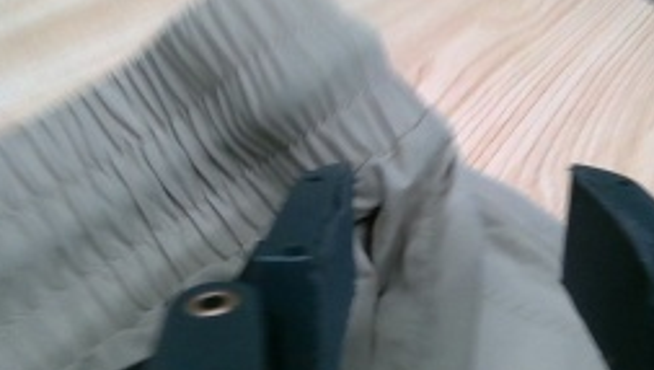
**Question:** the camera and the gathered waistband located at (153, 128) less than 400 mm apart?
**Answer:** yes

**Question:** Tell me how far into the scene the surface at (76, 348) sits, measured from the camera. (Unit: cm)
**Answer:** It's roughly 16 cm from the lens.

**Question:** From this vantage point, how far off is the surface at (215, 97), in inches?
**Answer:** About 7 in.

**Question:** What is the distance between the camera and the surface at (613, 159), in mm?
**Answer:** The depth is 238 mm.

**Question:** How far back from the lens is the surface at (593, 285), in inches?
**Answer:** The camera is 3 in from the surface at (593, 285).

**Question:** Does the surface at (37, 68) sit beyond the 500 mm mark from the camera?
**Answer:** no

